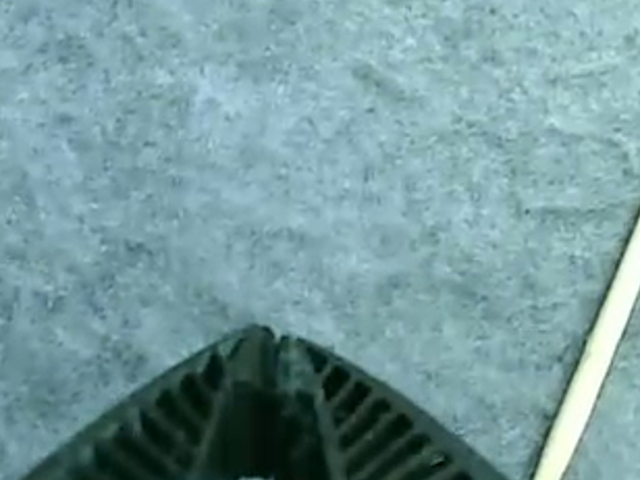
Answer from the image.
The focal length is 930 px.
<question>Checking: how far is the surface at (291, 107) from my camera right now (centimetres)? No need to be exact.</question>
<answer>around 22 centimetres</answer>
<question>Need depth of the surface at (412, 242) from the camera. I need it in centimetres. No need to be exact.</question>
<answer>around 21 centimetres</answer>
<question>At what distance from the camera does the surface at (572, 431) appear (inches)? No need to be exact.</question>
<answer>around 8 inches</answer>
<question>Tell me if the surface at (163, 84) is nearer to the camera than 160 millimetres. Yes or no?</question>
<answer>no</answer>
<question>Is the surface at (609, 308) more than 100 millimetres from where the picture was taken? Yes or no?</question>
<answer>yes</answer>
